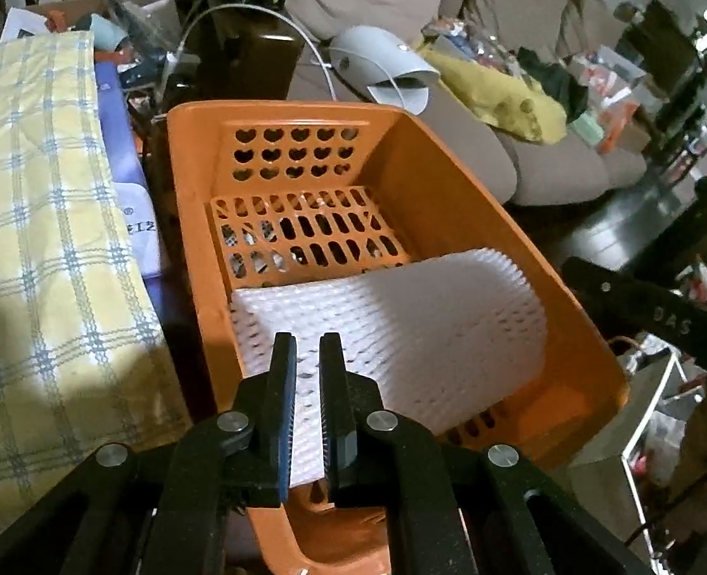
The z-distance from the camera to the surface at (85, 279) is 16.1cm.
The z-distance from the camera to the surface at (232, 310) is 18.0cm.
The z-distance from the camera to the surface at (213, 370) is 14.9cm.
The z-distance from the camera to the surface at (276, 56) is 38.0cm.
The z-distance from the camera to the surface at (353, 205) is 36.9cm.
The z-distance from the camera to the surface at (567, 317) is 24.2cm.
